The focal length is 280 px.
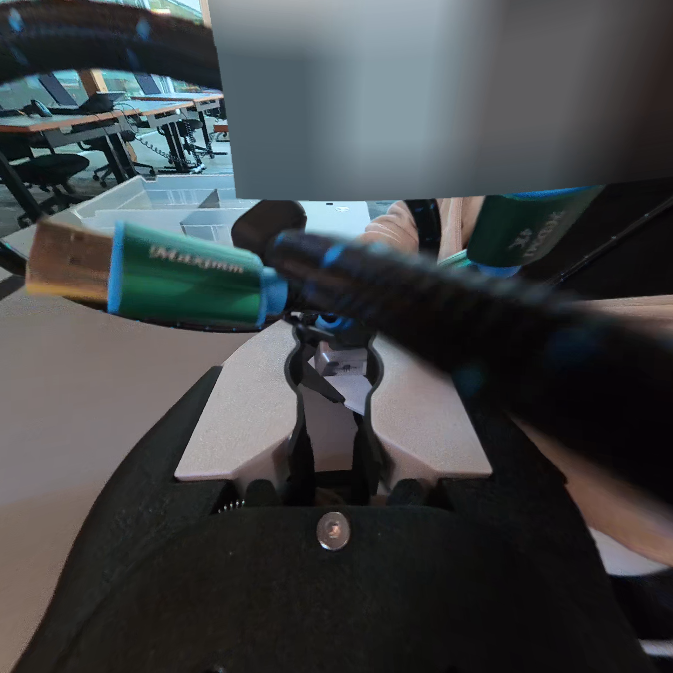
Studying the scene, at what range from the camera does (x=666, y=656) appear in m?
0.144

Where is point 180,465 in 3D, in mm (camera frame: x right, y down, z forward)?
(-35, 29, 64)

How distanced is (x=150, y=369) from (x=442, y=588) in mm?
349

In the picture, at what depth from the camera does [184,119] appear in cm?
329.9

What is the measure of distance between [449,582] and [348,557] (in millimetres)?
16

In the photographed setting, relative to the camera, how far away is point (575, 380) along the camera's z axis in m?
0.073

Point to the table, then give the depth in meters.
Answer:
(91, 382), 0.299 meters

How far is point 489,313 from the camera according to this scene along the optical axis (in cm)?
6.3

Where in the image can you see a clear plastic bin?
(145,207)

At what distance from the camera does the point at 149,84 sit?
3723mm

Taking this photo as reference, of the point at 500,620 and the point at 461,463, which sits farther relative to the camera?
the point at 461,463

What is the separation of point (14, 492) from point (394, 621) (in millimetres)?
323

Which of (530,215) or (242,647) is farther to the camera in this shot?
(530,215)

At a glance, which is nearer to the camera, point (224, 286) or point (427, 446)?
point (427, 446)

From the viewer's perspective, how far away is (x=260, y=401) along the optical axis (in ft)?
0.262

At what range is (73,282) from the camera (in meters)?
0.082

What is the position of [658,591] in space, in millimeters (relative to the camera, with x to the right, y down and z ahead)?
(197, 156, 173)

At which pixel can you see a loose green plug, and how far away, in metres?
(182,277), 0.085 metres

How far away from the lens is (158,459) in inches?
2.56
